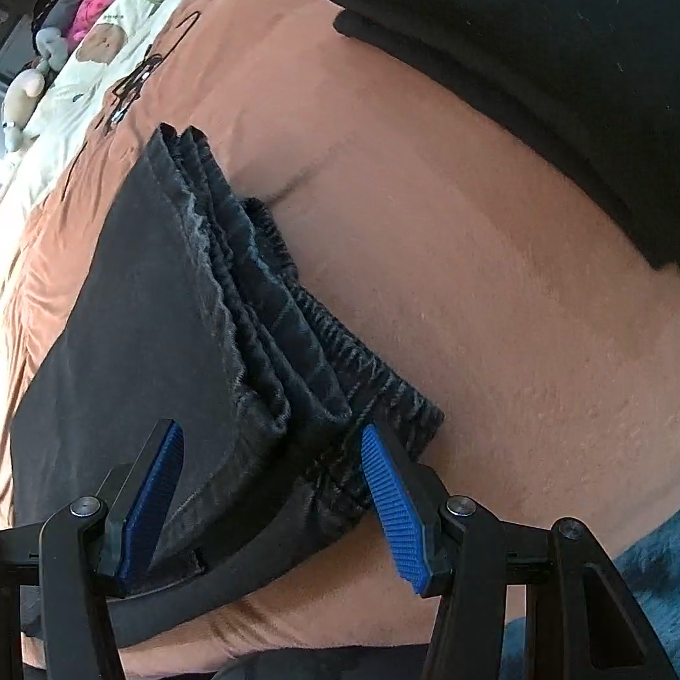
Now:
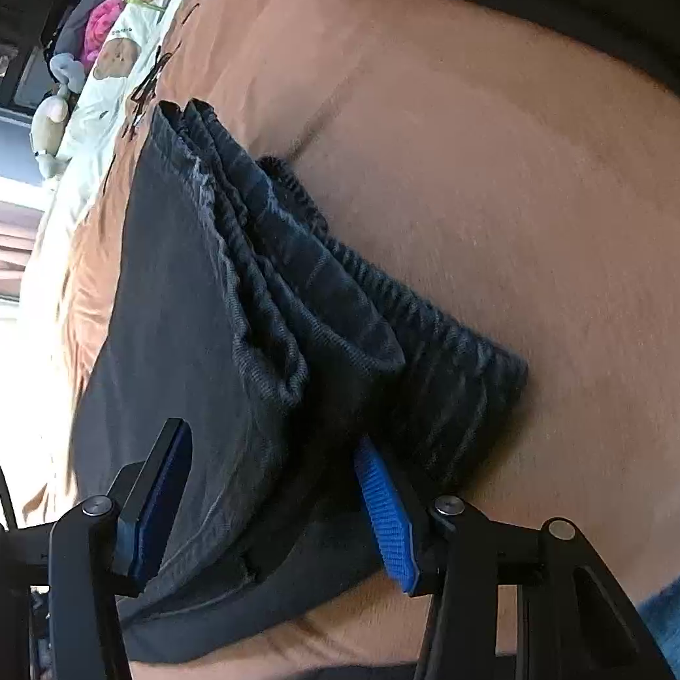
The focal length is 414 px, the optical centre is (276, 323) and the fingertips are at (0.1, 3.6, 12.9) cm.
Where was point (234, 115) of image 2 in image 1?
[220, 141]
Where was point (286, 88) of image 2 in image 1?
[276, 133]
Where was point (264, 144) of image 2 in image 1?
[246, 181]
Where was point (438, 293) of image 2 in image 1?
[385, 349]
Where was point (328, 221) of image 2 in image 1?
[299, 271]
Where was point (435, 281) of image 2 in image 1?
[385, 340]
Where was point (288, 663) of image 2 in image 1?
[230, 648]
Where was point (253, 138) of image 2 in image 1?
[236, 170]
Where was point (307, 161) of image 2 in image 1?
[286, 210]
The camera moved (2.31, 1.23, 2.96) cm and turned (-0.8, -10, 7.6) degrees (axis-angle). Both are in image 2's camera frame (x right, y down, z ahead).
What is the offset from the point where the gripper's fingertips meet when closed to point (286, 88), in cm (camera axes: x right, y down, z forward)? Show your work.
Same point in image 1: (276, 133)
Lens distortion: too large to triangulate
Depth ~ 24.4 cm
Right of the camera ~ 0.7 cm
Down from the camera ~ -15.7 cm
From the fingertips = (right, down, depth) - fingertips = (0.7, -15.7, 24.4) - (0.1, 3.6, 12.9) = (0.6, -19.3, 11.5) cm
Is that point where the fingertips would close? no
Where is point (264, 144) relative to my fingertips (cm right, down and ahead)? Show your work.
Same point in image 1: (246, 181)
Lens distortion: small
Without the rotation = (246, 181) rotated by (0.8, 10, -7.6) degrees = (299, 175)
Disparity in x = 299 - 264 = 35 px
Pixels from centre = 299 - 276 = 23 px
Depth = (focal length * move right - pixels from centre * move ahead) / disparity = (414 * 2.31 - 23 * 2.96) / 35 = (956.34 - 68.08) / 35 = 888.26 / 35 = 25.4 cm
Right of the camera ~ -0.8 cm
Down from the camera ~ -11.8 cm
From the fingertips = (right, down, depth) - fingertips = (-0.8, -11.8, 25.4) - (0.1, 3.6, 12.9) = (-0.9, -15.4, 12.5) cm
Is that point where the fingertips would close? no
